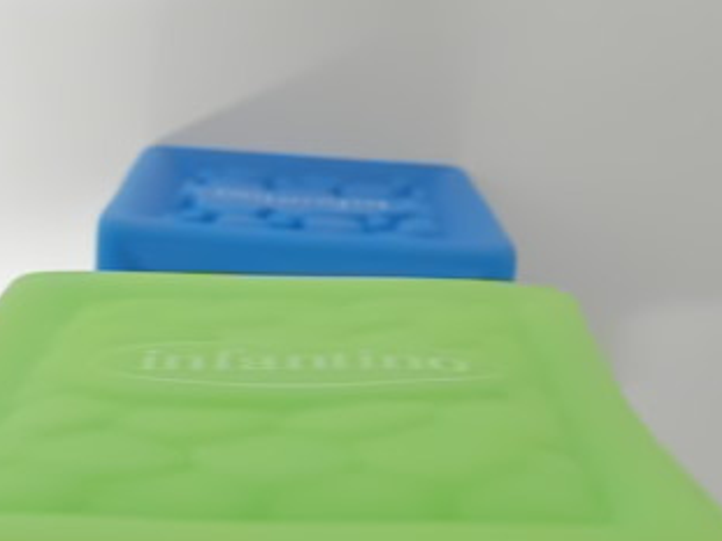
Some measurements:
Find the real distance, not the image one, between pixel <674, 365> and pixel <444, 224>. The distance is about 69mm.
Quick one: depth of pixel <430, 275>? Maybe 148mm.
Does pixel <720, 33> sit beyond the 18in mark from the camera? No.
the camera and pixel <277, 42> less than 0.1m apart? No.
